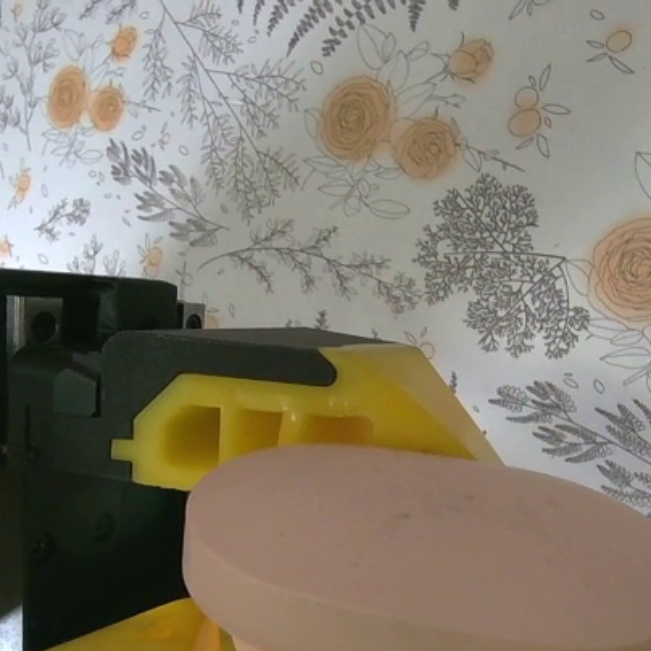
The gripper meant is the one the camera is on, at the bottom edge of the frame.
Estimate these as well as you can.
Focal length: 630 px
The distance separating the lid at (442, 580) from the fingertips is 37 millimetres.
